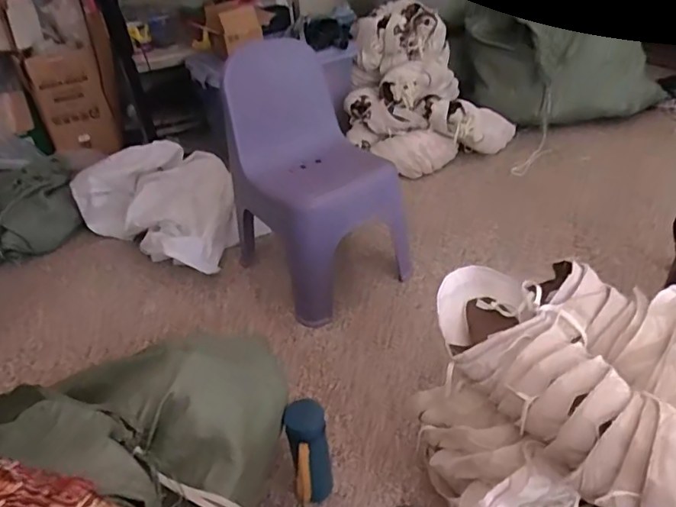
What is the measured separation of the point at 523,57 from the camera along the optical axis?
181.4cm

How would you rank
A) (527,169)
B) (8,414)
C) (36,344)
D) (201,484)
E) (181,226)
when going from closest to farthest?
(201,484) → (8,414) → (36,344) → (181,226) → (527,169)

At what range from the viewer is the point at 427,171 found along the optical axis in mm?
1732

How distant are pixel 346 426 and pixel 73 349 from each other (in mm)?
649

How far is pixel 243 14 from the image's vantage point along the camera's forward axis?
1701mm

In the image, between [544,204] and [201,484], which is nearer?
[201,484]

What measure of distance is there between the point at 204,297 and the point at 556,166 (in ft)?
4.047

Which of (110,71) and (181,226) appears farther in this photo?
(110,71)

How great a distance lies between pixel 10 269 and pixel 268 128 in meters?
0.800

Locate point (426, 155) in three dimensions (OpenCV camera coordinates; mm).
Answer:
(295, -325, 1723)

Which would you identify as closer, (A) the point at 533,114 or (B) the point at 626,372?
(B) the point at 626,372

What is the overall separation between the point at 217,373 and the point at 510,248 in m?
0.969

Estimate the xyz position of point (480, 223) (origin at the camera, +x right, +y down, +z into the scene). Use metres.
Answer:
(0.420, -0.089, 1.532)

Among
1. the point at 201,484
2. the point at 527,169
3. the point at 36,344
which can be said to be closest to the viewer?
the point at 201,484

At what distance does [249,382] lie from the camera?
0.754m

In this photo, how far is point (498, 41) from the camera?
1.851 m

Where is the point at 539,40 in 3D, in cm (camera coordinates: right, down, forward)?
(67.7, -71.8, 175.0)

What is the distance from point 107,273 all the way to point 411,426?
34.38 inches

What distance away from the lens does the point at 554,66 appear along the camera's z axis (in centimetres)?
178.5

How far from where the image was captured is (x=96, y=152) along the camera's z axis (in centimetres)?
163.5

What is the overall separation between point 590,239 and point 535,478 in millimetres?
943

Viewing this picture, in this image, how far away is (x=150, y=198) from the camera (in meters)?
1.491

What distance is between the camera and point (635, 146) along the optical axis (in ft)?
6.043
